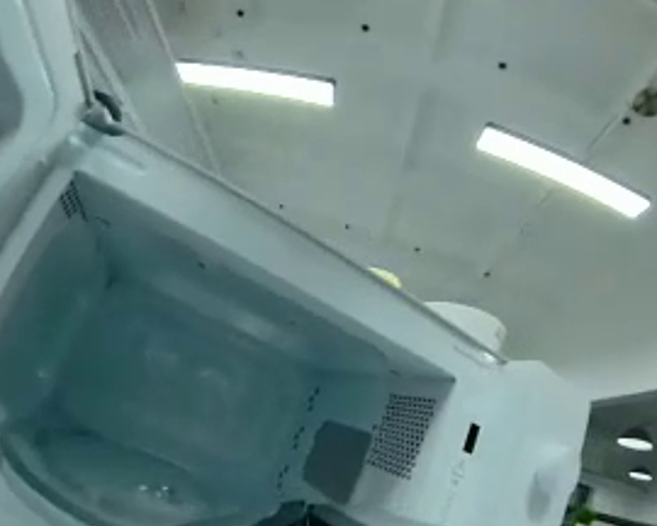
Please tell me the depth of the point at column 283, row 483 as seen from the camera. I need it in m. ~0.369 meters
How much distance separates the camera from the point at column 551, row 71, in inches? ~93.9 inches
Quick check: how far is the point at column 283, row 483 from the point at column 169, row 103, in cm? ~365.2 centimeters
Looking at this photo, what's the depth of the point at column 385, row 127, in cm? ~336.8 centimeters
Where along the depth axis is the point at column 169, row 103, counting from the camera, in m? ~3.210 meters
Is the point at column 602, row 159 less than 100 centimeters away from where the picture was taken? no
